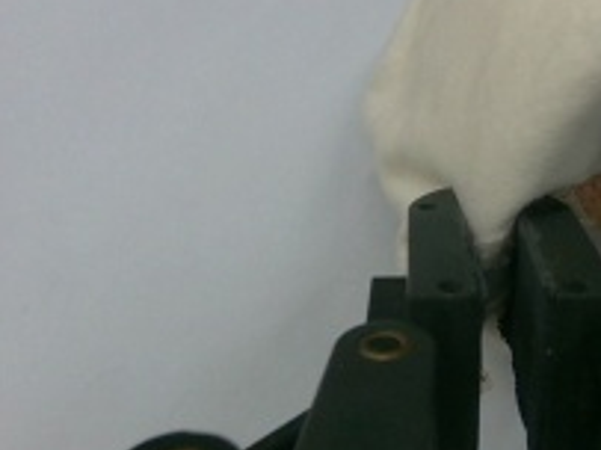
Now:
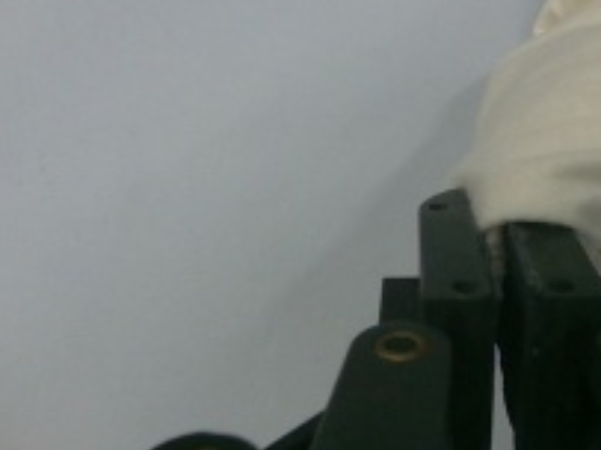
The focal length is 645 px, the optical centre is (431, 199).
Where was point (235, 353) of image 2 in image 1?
[139, 431]
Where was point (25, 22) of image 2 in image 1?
out of view
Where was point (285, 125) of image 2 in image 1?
[193, 204]
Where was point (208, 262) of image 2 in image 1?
[117, 341]
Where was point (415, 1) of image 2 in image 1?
[316, 77]
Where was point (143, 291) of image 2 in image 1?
[55, 375]
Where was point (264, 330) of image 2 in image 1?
[167, 406]
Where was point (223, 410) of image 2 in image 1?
out of view
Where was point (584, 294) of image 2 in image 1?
on the gripper
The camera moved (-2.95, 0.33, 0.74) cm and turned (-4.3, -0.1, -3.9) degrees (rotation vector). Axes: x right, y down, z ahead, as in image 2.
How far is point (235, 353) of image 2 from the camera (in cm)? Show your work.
Same point in image 1: (139, 431)
Lens distortion: small
Without the rotation = (139, 431) rotated by (4.3, 0.1, 3.9) degrees = (134, 358)
Disparity in x = 134 - 235 = -101 px
Pixels from centre = 134 - 431 = -297 px
Depth = (focal length * move right - pixels from centre * move ahead) / disparity = (645 * (-2.95) - (-297) * 0.74) / (-101) = (-1902.75 - (-219.78)) / (-101) = -1682.97 / (-101) = 16.7 cm
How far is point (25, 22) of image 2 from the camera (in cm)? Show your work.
Same point in image 1: out of view, so can't triangulate
Depth ~ 23.2 cm
